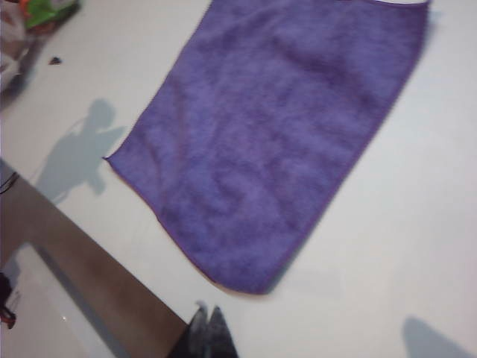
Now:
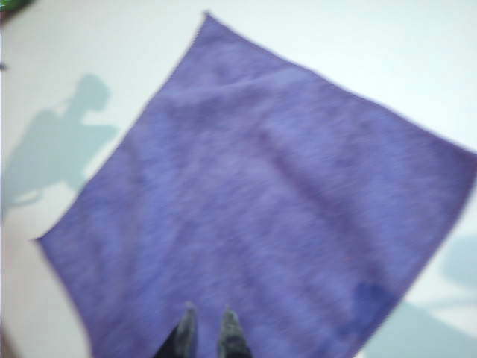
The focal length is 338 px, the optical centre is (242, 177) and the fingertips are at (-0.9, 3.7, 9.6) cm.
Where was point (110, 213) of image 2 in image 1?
[163, 128]
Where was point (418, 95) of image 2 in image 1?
out of view
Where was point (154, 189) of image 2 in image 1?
[196, 100]
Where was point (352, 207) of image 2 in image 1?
[346, 63]
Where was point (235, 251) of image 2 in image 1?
[262, 122]
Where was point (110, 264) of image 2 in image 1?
[166, 159]
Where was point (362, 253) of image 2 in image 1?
[357, 92]
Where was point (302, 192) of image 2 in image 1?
[308, 69]
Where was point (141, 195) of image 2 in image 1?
[185, 105]
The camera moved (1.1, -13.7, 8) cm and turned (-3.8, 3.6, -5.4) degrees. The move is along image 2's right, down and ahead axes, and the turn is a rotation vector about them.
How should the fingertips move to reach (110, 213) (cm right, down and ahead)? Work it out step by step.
In image 1: (163, 128)
Lens distortion: small
Without the rotation = (163, 128) rotated by (3.8, -3.6, 5.4) degrees = (145, 95)
Disparity in y = 95 - 213 = -118 px
Pixels from centre = 95 - 177 = -82 px
Depth = (focal length × move down - pixels from centre × move ahead) / disparity = (338 × (-13.7) - (-82) × 8) / (-118) = (-4630.6 - (-656)) / (-118) = -3974.6 / (-118) = 33.7 cm
Right of the camera = (x - centre x) × depth / focal length = (110 - 242) × 33.7 / 338 = -13.2 cm
Down from the camera = (y - centre y) × depth / focal length = (213 - 177) × 33.7 / 338 = 3.6 cm
Offset = (right, down, depth) - fingertips = (-13.2, 3.6, 33.7) - (-0.9, 3.7, 9.6) = (-12.3, -0.1, 24.1) cm
Between the fingers? no
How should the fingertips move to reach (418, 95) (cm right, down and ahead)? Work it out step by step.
In image 1: out of view, so can't triangulate
Depth by eye ≈ 24.1 cm
Right of the camera ≈ 12.4 cm
Down from the camera ≈ -5.9 cm
Offset = (right, down, depth) - fingertips = (12.4, -5.9, 24.1) - (-0.9, 3.7, 9.6) = (13.3, -9.6, 14.5) cm
Between the fingers? no
